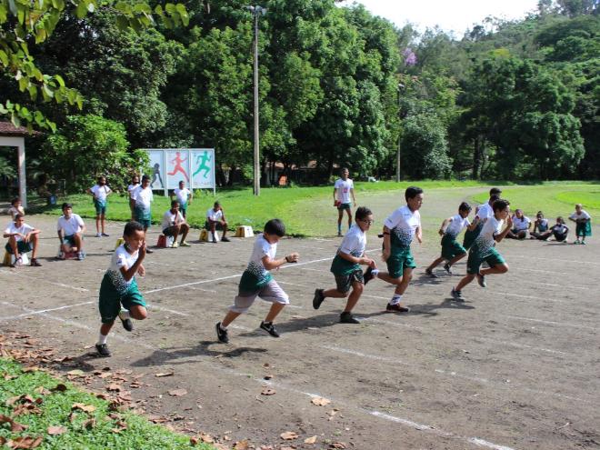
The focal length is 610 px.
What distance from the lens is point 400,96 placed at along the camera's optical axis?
61469mm

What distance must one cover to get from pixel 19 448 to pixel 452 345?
536cm

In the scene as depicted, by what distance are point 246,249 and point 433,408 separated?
435 inches

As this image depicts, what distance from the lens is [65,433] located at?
5094 mm

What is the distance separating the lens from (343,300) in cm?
1070

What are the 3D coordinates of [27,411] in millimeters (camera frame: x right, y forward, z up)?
(-2418, 5449, -1655)

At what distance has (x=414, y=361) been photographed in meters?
7.43

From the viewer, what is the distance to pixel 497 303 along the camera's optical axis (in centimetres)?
1060

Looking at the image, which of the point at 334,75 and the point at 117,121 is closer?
the point at 117,121

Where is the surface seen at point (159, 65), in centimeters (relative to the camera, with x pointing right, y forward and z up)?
(-770, 3362, 872)

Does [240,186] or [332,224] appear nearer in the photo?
[332,224]

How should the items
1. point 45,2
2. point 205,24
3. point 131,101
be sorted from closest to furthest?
point 45,2 → point 131,101 → point 205,24

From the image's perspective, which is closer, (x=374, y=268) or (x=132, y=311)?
(x=132, y=311)

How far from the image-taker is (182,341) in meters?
8.15

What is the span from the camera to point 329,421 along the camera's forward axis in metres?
5.72

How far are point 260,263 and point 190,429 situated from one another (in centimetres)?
268

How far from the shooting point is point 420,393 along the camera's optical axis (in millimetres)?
6418

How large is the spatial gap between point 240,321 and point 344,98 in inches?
1501

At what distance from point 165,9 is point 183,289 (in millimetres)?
7434

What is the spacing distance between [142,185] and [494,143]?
2106 inches

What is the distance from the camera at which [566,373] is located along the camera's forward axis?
23.2ft

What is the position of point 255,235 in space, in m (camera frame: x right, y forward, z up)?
(-1.41, 19.64, -0.32)

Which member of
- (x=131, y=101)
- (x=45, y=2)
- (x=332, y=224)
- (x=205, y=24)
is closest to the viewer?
(x=45, y=2)
